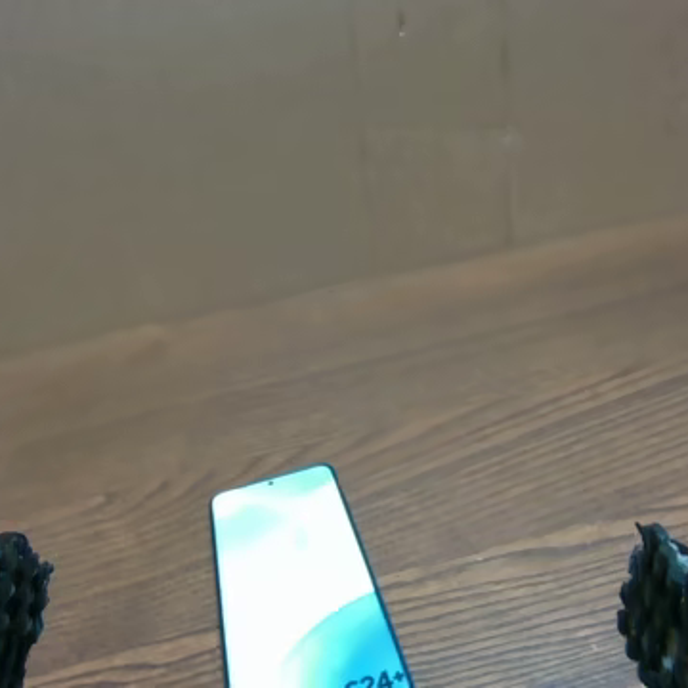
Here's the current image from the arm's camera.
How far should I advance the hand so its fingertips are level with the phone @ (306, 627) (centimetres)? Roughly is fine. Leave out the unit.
12
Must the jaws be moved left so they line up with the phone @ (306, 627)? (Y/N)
Y
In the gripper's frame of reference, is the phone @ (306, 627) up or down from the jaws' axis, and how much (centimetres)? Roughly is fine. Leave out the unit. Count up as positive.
-16
